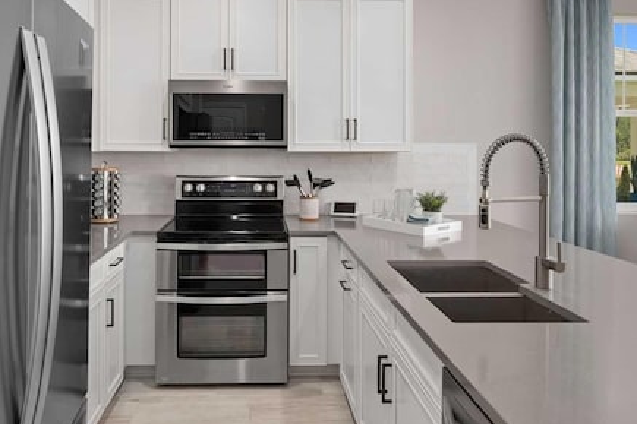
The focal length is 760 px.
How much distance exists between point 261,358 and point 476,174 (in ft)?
6.74

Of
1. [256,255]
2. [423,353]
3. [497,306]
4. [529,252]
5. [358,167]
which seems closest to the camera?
[423,353]

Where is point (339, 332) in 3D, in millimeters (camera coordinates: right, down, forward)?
(113, 673, 4202)

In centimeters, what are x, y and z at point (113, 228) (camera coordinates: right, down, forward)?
(-114, 9, 413)

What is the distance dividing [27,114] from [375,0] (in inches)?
147

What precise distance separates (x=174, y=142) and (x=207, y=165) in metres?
0.43

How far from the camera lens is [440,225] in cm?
371

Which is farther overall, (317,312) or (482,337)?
(317,312)

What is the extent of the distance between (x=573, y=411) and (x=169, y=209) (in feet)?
13.3

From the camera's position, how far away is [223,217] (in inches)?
187

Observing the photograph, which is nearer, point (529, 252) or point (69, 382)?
point (69, 382)

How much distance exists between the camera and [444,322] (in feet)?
5.89

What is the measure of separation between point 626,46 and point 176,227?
345 centimetres

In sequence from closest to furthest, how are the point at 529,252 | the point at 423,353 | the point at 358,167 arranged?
the point at 423,353 < the point at 529,252 < the point at 358,167

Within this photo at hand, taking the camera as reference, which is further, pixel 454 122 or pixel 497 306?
pixel 454 122

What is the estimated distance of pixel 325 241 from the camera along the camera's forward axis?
13.9 feet

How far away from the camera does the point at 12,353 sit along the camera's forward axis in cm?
114

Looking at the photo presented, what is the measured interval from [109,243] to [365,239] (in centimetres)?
122

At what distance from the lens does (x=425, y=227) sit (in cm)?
364

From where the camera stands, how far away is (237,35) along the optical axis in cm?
455

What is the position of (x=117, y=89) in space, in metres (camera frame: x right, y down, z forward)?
(-1.21, -0.74, 4.53)

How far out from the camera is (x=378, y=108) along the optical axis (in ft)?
15.3

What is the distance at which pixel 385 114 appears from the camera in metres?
4.68
